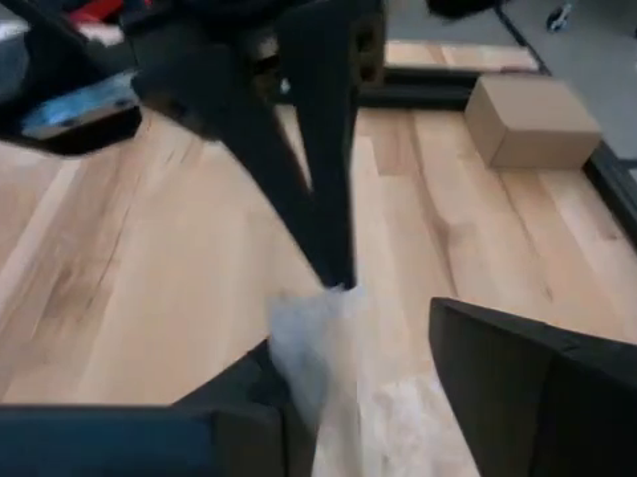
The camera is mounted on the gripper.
Query: Which is farther away in this picture, the surface at (275, 276) or the surface at (406, 164)?
Result: surface at (406, 164)
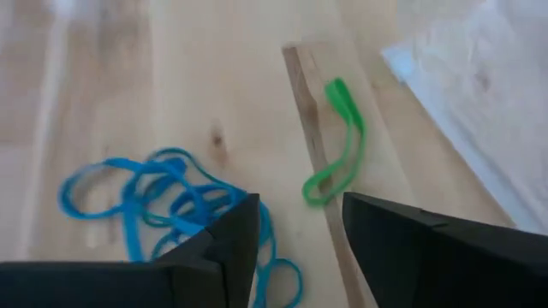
Query: Which is farther away in this picture, the surface at (97, 103) or the surface at (384, 79)?
Result: surface at (97, 103)
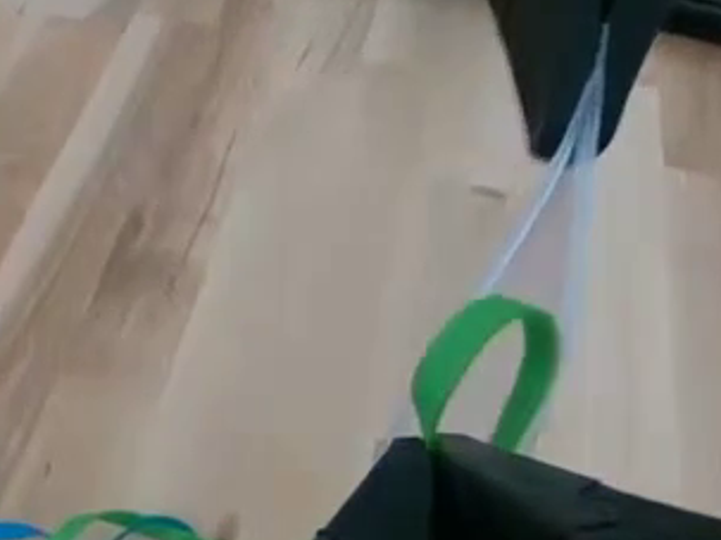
Query: Which is farther away in this picture, the surface at (5, 44) or the surface at (234, 529)?
Result: surface at (5, 44)
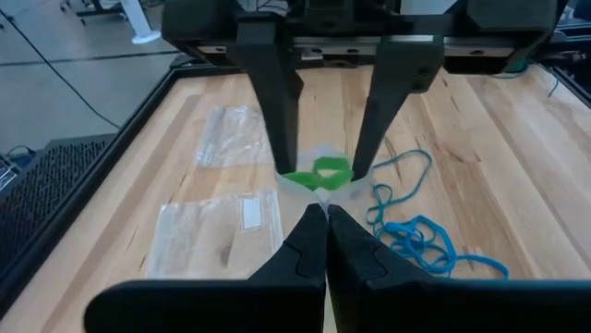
Query: Which is farther away in this picture, the surface at (110, 62) or the surface at (251, 102)?
Result: surface at (110, 62)
